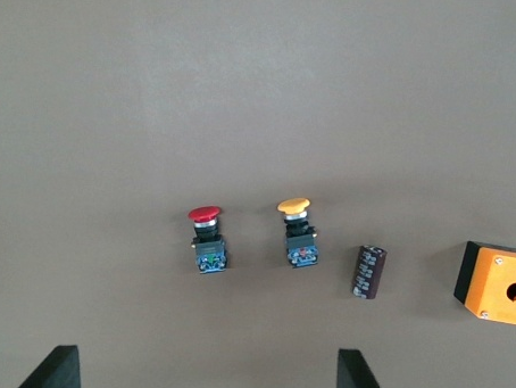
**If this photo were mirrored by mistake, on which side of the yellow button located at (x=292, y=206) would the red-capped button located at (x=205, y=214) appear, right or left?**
right

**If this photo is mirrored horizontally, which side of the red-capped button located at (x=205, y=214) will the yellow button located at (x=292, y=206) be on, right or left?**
left

